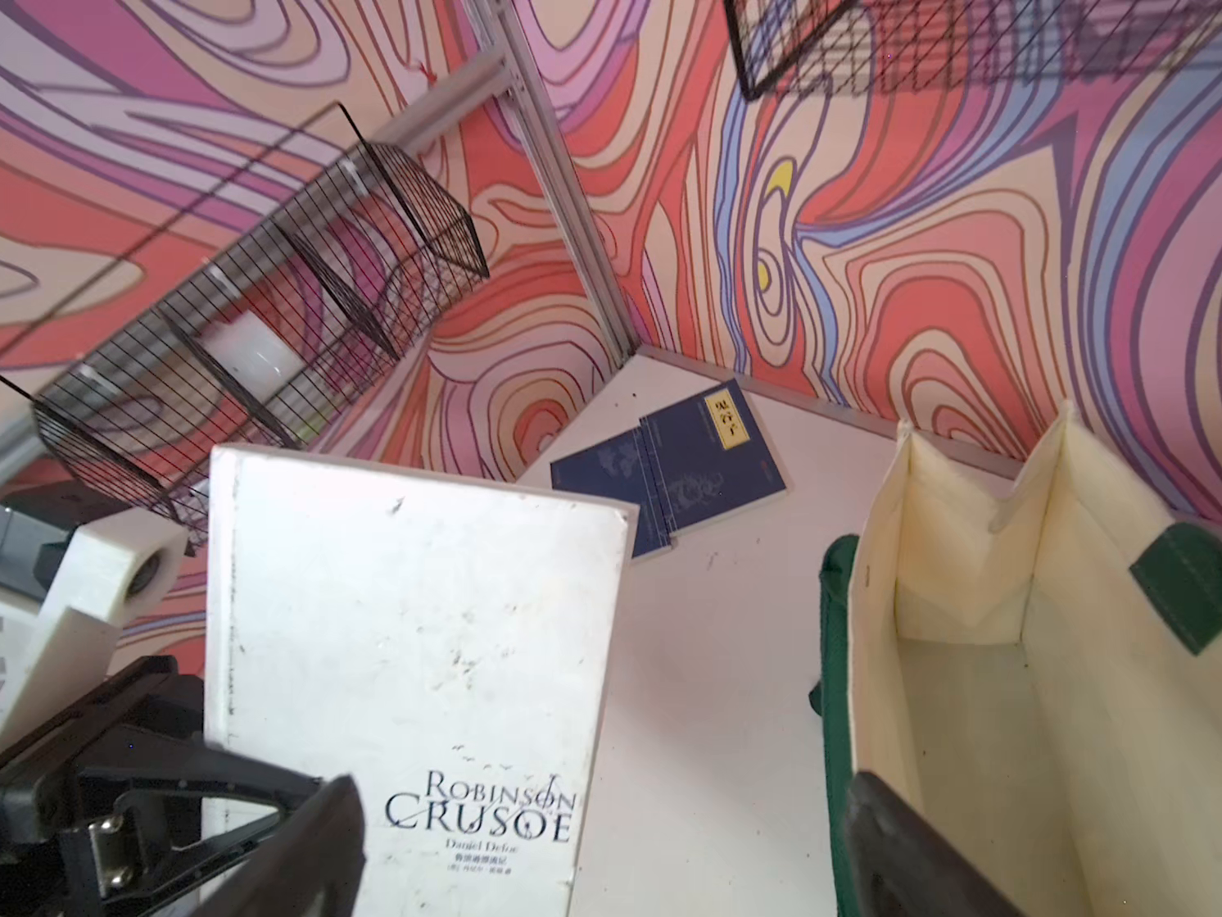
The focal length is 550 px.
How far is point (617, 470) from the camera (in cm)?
68.2
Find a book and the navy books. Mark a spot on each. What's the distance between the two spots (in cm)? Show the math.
Book: at (410, 682), depth ≈ 22.0 cm
Navy books: at (689, 460), depth ≈ 64.6 cm
Offset in the image plane ≈ 20.2 cm
Depth offset = 64.6 − 22.0 = 42.6 cm
Straight-line distance = √(offset in the image plane² + depth offset²) = √(20.2² + 42.6²) = 47.1 cm
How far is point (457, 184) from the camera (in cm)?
62.7
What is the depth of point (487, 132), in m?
0.629
